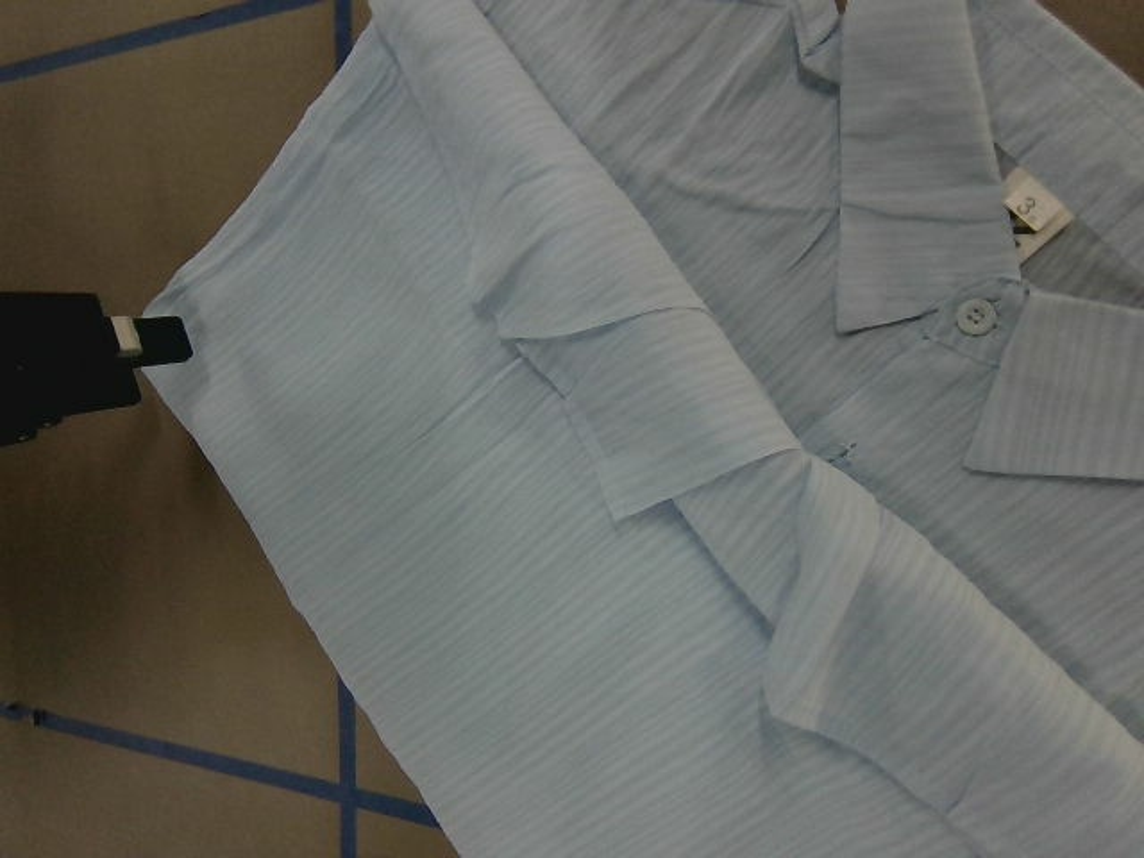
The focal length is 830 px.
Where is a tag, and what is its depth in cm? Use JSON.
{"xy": [1043, 215], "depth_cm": 28.0}
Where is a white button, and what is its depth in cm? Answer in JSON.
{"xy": [975, 313], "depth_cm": 28.8}
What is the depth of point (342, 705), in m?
0.407
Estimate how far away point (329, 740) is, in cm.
41.0
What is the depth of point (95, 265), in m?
0.461
